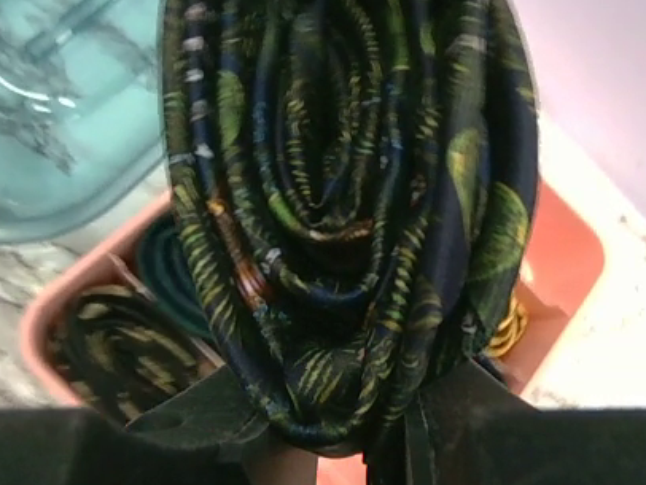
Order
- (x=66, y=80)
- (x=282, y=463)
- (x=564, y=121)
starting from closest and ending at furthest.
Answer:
(x=282, y=463)
(x=66, y=80)
(x=564, y=121)

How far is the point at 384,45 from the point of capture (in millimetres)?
93

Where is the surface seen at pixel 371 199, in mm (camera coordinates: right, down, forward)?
(7, -6, 92)

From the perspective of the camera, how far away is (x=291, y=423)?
8.5 cm

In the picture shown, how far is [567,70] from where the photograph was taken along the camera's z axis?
494 mm

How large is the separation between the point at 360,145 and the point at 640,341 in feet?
1.640

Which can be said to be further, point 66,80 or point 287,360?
point 66,80

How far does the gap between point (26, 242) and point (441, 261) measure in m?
0.379

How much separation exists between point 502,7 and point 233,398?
6.7cm

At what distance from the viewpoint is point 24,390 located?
0.383 meters

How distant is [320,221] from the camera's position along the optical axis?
0.094m

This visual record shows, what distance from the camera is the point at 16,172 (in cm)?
41.3

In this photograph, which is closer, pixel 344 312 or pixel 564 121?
pixel 344 312

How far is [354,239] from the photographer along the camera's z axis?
3.57 inches

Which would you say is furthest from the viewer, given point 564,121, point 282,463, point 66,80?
point 564,121

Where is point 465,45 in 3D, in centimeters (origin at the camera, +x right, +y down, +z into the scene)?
(2.0, -2.8, 8.5)

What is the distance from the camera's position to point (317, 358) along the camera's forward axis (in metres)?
0.087

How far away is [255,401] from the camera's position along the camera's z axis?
83mm

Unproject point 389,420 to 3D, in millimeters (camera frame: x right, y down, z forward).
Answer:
(9, 24, 83)

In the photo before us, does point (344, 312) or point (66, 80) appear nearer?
point (344, 312)

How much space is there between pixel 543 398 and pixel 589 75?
260 millimetres

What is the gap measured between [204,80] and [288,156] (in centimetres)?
1.6

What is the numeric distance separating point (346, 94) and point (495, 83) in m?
0.023
